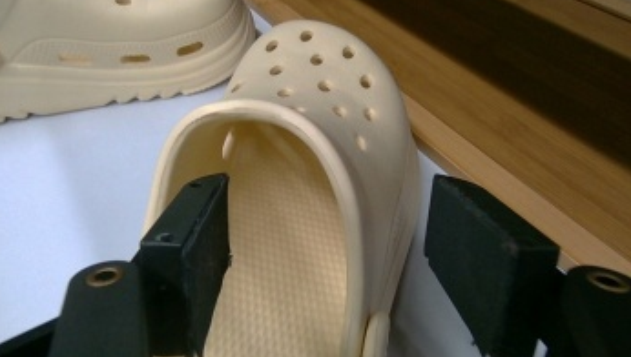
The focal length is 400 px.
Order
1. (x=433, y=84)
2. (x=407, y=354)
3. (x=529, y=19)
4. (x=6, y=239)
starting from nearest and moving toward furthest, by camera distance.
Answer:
(x=407, y=354) < (x=6, y=239) < (x=433, y=84) < (x=529, y=19)

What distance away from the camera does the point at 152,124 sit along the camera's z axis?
0.26 meters

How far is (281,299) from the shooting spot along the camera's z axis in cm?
15.8

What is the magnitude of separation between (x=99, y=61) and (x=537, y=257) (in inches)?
10.49

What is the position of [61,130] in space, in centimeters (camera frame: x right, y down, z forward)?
(-17.5, -3.3, 25.9)

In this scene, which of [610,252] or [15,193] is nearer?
[610,252]

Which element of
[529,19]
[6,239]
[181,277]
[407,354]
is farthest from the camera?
[529,19]

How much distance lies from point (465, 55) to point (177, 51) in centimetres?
20.1

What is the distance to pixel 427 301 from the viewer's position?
18.7 cm

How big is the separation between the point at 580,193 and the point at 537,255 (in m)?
0.17

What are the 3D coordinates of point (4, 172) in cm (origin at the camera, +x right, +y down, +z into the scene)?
(-19.8, -0.4, 23.7)

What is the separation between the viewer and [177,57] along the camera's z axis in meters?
0.26

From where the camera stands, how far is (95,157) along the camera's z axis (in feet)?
0.80

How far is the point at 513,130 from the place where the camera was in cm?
24.4

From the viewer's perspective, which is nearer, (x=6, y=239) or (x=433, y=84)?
(x=6, y=239)

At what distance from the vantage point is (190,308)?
0.07m

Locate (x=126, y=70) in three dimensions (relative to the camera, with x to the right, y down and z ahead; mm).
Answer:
(-127, -73, 256)

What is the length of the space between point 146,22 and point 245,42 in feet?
0.22

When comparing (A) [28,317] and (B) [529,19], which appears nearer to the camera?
(A) [28,317]

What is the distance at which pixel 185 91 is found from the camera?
0.27 meters

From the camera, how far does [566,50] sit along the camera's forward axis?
0.946 feet

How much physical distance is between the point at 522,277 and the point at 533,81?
0.24 m

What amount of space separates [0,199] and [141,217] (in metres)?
0.09
